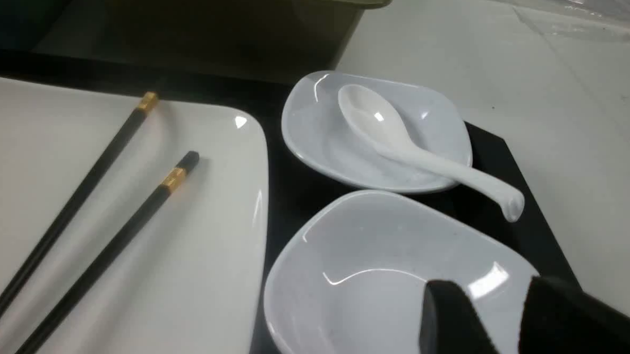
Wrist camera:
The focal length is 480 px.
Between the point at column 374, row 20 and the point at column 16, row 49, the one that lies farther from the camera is the point at column 374, row 20.
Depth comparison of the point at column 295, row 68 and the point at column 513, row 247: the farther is the point at column 295, row 68.
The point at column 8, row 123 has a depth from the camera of three hundred fourteen millimetres.
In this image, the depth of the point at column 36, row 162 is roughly two hundred ninety-four millimetres.
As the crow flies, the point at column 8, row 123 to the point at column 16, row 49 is eighty-seven millimetres.
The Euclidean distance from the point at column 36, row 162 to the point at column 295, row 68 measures two hundred two millimetres.
